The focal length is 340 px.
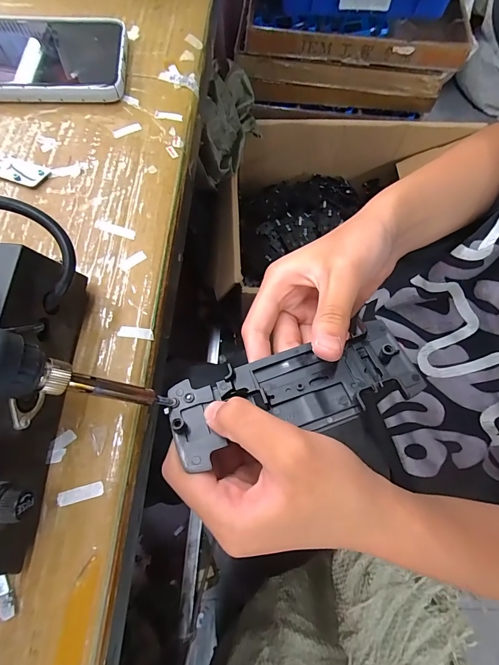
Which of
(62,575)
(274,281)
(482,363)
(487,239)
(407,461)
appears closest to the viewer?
(62,575)

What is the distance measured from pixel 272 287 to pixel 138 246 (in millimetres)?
86

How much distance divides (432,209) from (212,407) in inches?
7.95

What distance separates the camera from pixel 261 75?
743 mm

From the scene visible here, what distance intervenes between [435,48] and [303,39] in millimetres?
271

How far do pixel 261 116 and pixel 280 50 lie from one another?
0.13 metres

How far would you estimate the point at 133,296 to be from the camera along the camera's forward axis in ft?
0.65

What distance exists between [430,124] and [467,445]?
0.81 meters

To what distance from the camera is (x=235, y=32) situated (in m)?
0.81

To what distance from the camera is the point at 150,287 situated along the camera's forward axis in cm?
20.0

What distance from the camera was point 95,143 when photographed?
0.23m

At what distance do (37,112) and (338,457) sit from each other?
0.29 meters

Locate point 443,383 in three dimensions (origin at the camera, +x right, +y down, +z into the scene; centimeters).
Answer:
(17.7, 4.6, 31.8)

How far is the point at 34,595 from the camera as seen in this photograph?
14.8 cm

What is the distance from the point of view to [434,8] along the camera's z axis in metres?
0.69

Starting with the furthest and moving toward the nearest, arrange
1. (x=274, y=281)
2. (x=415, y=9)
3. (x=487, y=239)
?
(x=415, y=9) → (x=487, y=239) → (x=274, y=281)

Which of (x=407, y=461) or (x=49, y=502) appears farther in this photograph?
(x=407, y=461)

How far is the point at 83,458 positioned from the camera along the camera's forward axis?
16.7 centimetres

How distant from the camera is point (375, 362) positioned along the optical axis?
18.7cm

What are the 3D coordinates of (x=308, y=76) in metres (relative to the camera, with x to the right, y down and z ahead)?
(0.131, -0.571, 0.748)

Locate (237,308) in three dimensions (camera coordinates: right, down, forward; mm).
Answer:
(-27, -51, 719)

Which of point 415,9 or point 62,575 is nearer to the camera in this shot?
point 62,575
